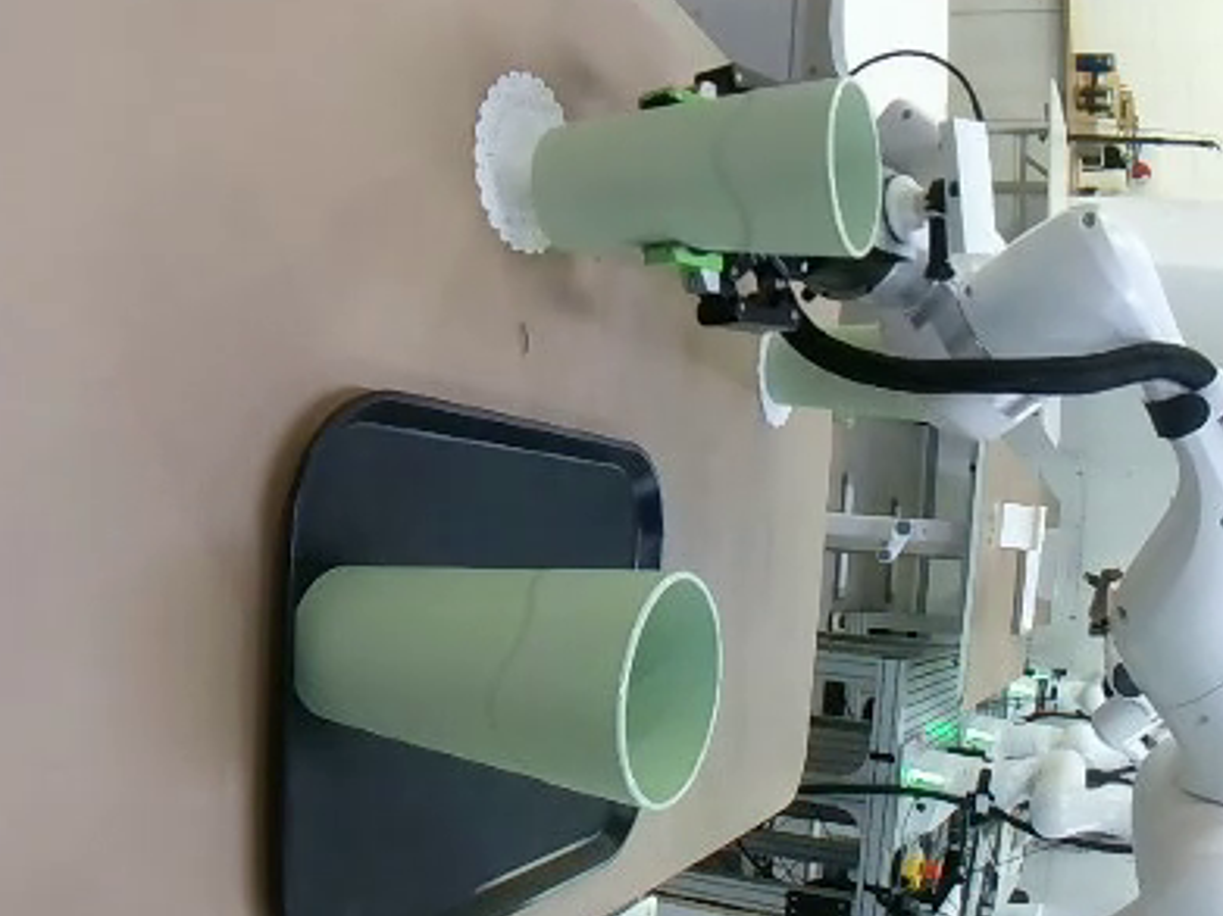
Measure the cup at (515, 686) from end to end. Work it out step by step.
Real size ≈ 17.0 cm
Opposite edges: (294, 683), (716, 690)
Apparent size = √((716 − 294)² + (690 − 683)²) = 422 px
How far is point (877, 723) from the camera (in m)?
2.447
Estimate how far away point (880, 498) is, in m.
4.345
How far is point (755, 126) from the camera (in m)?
0.480
